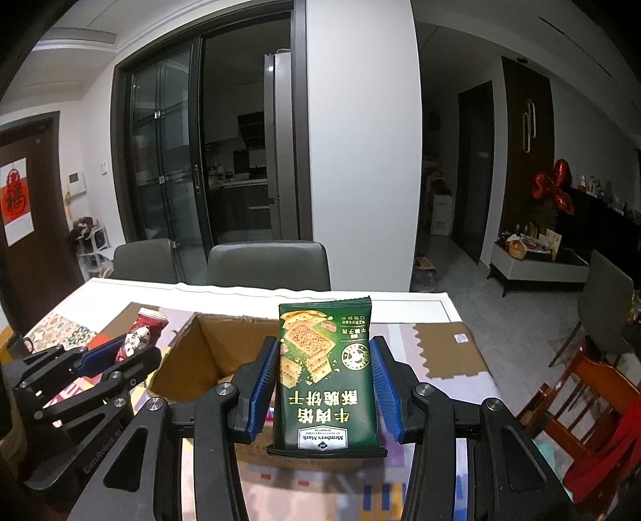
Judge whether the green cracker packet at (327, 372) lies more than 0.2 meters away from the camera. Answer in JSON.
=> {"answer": false}
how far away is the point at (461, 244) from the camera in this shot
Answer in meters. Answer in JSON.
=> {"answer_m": 2.94}
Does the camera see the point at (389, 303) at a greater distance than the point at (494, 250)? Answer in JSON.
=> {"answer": false}
